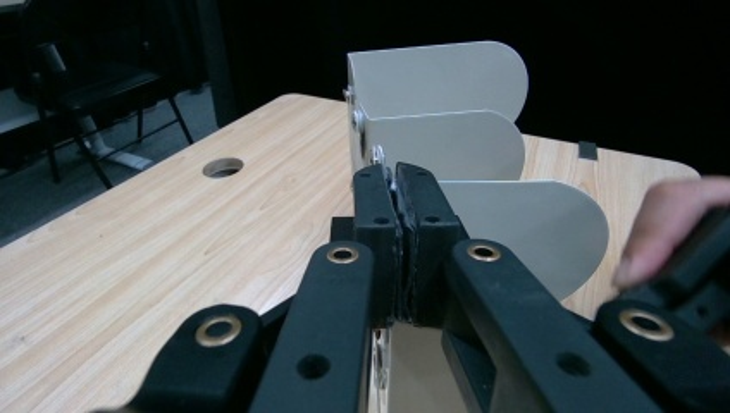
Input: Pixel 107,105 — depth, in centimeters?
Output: Around 139.1 centimeters.
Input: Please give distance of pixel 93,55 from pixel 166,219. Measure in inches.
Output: I get 74.9 inches.
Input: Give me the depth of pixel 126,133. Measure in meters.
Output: Its depth is about 1.947 meters.
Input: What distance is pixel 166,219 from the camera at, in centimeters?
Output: Roughly 38.3 centimeters from the viewpoint.
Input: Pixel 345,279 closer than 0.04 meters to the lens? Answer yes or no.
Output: no
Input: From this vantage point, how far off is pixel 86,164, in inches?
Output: That's 69.4 inches.
